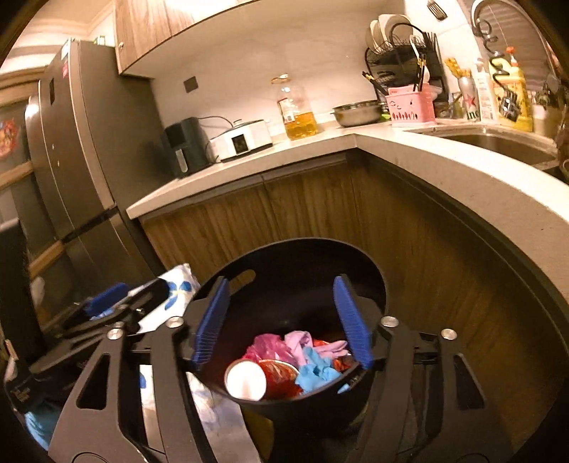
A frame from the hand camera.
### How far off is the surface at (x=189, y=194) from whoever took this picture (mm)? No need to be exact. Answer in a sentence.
It's roughly 747 mm from the lens.

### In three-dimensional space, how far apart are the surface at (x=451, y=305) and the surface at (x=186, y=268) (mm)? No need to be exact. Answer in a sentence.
They're about 587 mm apart.

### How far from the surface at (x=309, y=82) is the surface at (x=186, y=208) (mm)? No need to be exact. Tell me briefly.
About 922 mm, straight-line.

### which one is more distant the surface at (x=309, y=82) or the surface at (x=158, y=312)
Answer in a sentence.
The surface at (x=309, y=82) is farther.

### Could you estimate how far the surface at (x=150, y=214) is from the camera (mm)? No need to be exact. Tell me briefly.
Roughly 808 mm.

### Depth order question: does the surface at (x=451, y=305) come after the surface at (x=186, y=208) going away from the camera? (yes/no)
No.

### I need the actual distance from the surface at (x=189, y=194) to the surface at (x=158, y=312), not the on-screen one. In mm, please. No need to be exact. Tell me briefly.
About 497 mm, straight-line.

